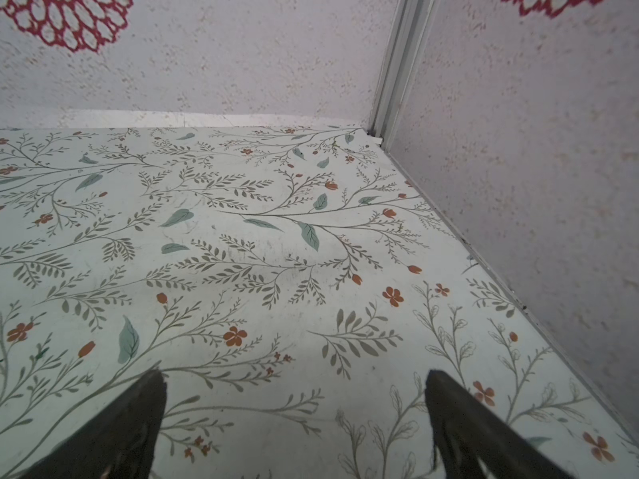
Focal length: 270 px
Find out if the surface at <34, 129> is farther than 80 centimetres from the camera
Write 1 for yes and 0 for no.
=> 0
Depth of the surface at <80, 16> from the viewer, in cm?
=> About 31.1 centimetres
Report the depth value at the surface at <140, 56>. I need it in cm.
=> About 35.4 centimetres
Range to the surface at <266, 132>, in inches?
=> About 16.1 inches
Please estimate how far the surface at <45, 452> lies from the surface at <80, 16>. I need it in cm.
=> About 44.2 centimetres
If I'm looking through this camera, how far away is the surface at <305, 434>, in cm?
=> About 15.4 centimetres
